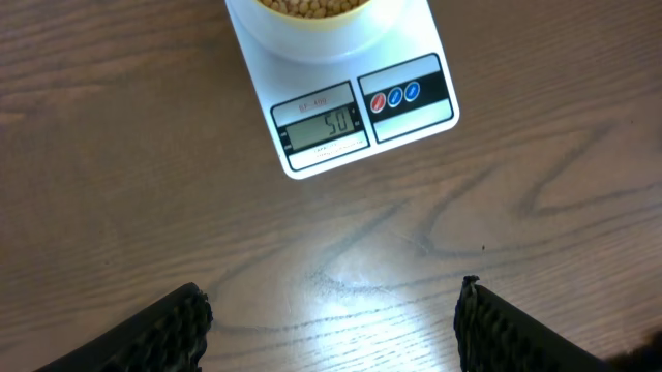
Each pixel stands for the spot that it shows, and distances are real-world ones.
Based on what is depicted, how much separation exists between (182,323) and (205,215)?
0.216 metres

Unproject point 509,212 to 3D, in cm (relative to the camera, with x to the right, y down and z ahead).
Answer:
(15.4, 2.2, 29.2)

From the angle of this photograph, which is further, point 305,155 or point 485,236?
point 485,236

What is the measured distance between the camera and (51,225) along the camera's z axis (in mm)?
288

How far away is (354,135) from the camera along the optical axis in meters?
0.272

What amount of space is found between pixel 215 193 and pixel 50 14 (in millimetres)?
207

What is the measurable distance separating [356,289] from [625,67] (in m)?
0.304

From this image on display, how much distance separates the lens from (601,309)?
29.5cm

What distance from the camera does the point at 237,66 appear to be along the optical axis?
0.938 feet

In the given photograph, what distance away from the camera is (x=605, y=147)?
0.955 feet

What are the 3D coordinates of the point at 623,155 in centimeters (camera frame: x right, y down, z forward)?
(25.4, -2.7, 29.2)

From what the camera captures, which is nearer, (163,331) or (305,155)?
(163,331)

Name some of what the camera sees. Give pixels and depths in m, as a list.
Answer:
- kitchen scale (415,41): 0.265 m

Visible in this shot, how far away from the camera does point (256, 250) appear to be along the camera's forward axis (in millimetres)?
290

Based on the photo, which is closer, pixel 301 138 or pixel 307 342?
pixel 301 138

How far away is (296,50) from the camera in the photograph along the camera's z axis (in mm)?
253

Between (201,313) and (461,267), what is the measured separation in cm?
24.9

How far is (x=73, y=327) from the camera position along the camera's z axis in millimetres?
290
